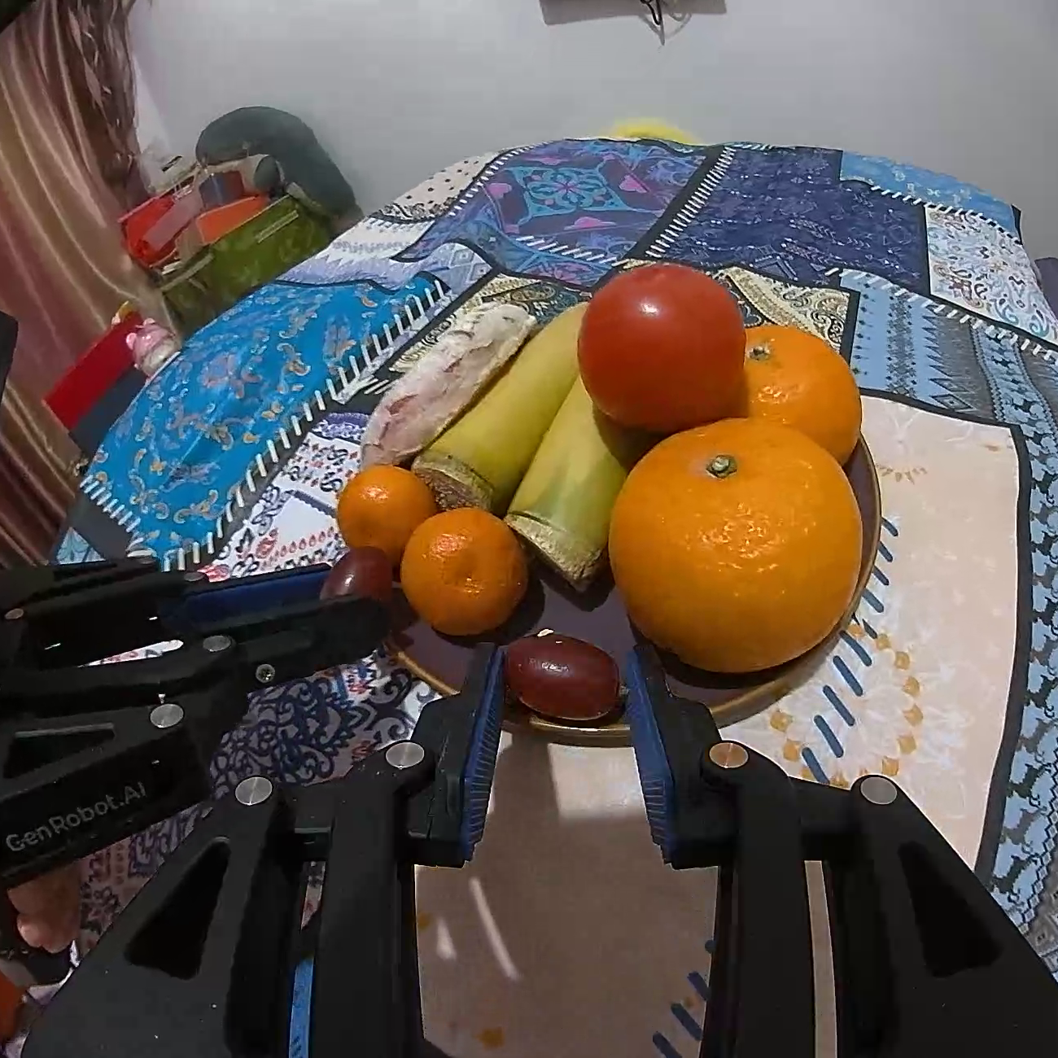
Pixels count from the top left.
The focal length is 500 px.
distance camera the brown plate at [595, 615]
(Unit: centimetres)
15.3 centimetres

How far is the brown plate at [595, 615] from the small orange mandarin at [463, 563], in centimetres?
4.5 centimetres

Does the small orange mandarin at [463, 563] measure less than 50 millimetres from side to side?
yes

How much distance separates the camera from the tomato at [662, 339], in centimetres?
11.5 centimetres

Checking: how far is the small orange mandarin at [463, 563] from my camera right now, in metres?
0.134 metres

